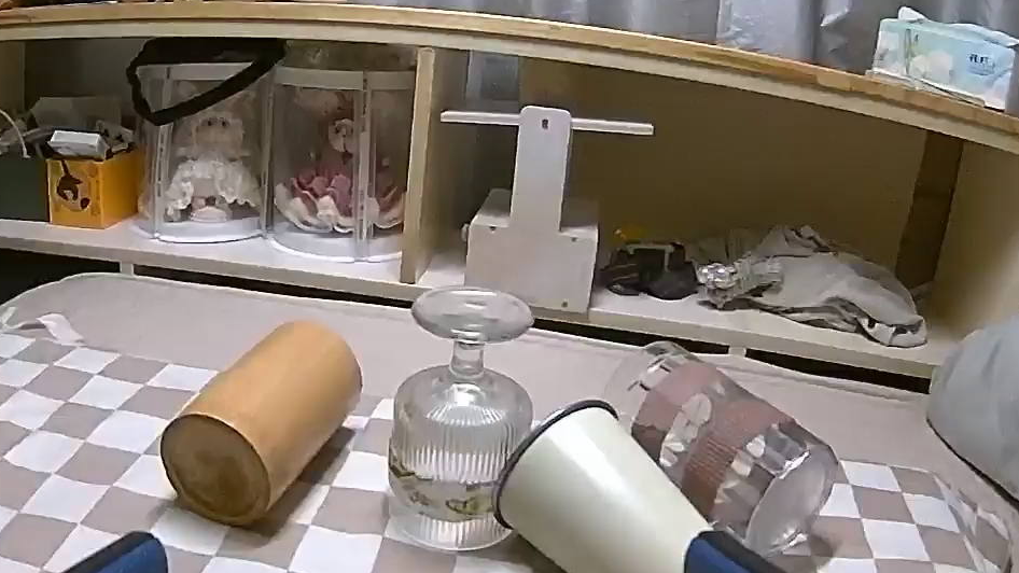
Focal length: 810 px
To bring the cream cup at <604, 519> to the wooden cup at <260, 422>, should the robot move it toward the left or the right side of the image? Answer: left
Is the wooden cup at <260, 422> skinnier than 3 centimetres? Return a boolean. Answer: false
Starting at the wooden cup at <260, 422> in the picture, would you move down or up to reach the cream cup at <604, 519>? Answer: down
